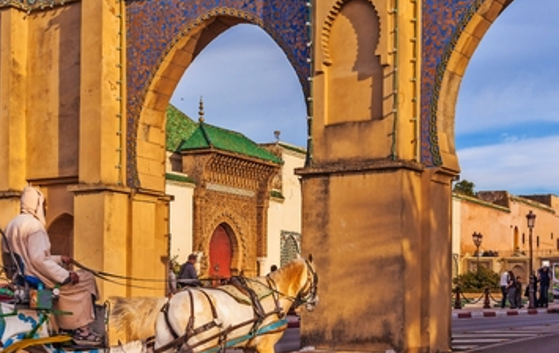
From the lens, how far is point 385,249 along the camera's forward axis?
14.3m

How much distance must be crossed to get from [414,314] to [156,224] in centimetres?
567

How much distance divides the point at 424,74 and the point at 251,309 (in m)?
6.75

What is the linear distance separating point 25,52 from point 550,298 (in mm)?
25108

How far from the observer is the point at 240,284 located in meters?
9.00

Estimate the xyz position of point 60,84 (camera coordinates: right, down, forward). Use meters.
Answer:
(-4.00, -1.68, 18.24)

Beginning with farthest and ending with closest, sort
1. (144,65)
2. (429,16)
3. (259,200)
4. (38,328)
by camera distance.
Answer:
1. (259,200)
2. (144,65)
3. (429,16)
4. (38,328)

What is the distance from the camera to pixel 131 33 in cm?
1765

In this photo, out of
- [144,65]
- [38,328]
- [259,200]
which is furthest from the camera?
[259,200]

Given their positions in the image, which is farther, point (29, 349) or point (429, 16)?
point (429, 16)

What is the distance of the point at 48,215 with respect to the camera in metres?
18.3

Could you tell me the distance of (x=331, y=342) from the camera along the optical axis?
14755 millimetres

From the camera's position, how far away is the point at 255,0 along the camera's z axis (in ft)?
53.1

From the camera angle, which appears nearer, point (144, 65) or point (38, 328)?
point (38, 328)

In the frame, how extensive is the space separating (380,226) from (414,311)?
1310 mm

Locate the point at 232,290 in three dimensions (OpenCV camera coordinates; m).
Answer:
(-0.42, 1.02, 8.99)

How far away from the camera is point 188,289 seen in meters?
8.73

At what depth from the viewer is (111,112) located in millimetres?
17464

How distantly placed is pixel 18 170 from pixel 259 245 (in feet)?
53.6

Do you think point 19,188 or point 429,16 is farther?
point 19,188

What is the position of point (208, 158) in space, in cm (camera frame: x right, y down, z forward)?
(-222, -57, 3128)

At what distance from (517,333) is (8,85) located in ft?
36.6

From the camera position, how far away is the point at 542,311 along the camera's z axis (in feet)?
111
